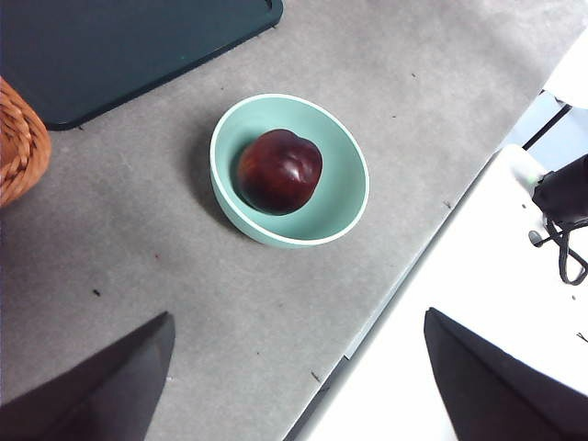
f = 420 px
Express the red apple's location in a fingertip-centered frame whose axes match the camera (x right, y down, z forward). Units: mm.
(-15, -68, 164)
